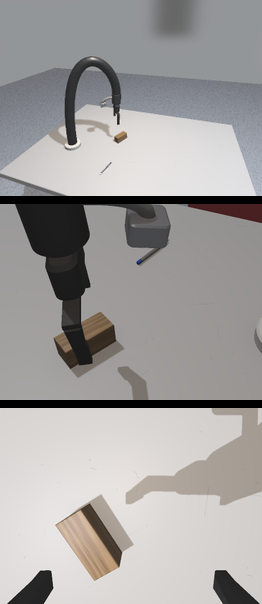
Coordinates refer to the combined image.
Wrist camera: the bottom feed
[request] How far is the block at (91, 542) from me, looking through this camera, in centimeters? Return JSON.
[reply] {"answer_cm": 18.9}
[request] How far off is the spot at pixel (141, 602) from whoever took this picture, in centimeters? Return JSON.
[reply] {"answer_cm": 24.3}
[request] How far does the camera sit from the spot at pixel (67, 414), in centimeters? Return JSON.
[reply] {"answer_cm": 19.8}
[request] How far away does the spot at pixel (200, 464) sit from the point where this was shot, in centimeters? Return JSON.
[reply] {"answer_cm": 20.3}
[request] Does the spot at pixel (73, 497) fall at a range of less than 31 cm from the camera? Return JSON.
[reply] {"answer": true}
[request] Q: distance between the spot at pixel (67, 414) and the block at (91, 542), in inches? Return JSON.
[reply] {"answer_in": 5.8}
